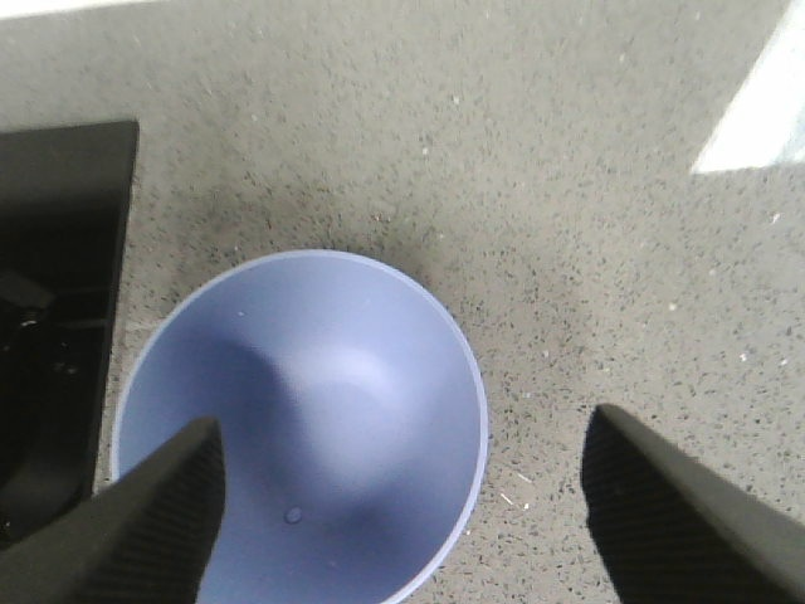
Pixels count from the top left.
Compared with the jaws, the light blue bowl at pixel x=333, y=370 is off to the left.
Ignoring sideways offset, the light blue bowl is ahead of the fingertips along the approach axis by 179 mm.
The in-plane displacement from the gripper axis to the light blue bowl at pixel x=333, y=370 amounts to 35 mm left and 77 mm down.
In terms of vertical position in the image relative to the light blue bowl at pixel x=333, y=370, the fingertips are further down.
